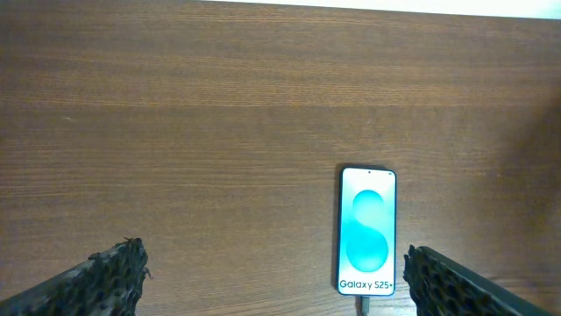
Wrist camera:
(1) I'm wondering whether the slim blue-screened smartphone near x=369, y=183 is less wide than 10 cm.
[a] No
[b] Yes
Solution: [b] Yes
